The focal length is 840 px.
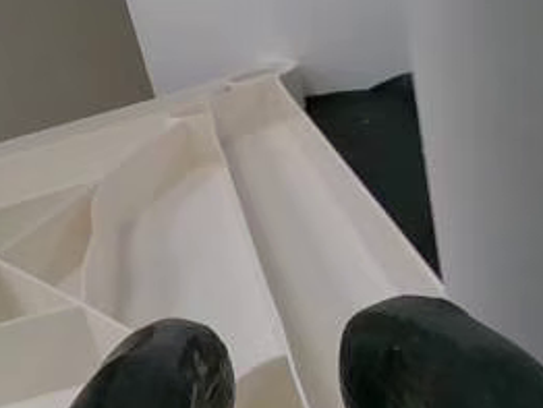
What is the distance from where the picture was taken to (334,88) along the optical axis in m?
0.58

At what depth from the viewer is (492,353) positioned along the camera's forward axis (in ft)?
0.26

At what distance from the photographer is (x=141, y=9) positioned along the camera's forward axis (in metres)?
0.64

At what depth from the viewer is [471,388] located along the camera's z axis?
74 mm

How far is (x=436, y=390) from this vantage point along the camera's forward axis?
0.08 metres

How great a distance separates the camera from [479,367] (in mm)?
76

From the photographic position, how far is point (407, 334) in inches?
3.37

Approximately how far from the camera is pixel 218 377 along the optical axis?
8.8cm
